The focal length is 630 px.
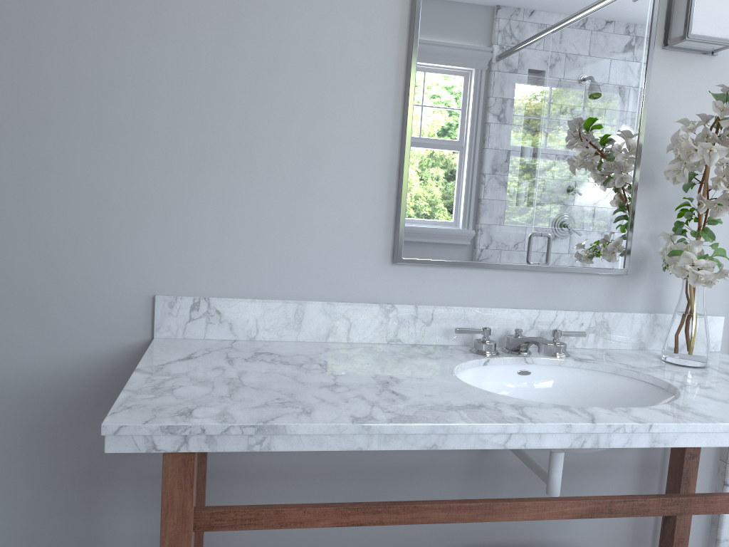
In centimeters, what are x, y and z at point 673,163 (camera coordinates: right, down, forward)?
(81, -29, 166)

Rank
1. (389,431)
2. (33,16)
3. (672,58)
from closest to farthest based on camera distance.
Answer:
(389,431) < (33,16) < (672,58)

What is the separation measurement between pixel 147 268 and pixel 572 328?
3.89 feet

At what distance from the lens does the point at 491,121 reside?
170cm

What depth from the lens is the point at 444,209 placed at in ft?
5.58

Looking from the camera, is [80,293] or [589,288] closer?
[80,293]

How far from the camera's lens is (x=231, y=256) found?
1634 millimetres

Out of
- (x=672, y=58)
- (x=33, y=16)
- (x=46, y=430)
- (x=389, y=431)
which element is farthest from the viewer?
(x=672, y=58)

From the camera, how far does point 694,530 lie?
2014 millimetres

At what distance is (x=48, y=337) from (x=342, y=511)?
2.97ft

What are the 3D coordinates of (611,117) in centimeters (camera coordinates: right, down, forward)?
(69, -44, 176)

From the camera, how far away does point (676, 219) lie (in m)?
1.87

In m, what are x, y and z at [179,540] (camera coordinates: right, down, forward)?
(-0.32, 0.46, 1.08)

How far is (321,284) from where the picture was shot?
5.54 feet

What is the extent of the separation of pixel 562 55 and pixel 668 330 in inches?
31.8

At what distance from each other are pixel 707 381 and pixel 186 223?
1.35 meters

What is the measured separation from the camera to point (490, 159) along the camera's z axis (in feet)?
5.61

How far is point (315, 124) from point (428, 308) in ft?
1.89

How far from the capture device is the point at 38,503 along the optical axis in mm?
1617

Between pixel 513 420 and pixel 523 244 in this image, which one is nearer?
pixel 513 420

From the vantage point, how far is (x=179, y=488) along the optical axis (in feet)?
3.51

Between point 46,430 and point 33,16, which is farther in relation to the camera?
point 46,430

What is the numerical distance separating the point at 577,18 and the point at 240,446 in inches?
55.7
